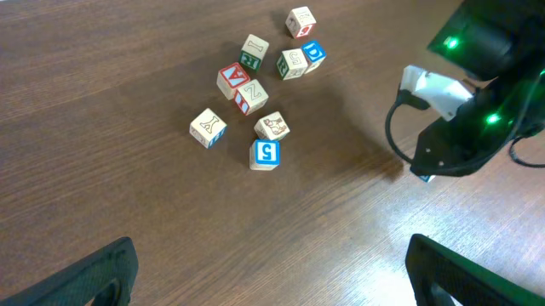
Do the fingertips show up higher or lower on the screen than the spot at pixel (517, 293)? Higher.
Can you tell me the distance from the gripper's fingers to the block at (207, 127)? Roughly 24.3 centimetres.
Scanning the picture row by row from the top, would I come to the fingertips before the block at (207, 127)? No.
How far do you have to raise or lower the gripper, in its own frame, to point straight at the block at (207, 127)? Down by 4.0 centimetres.
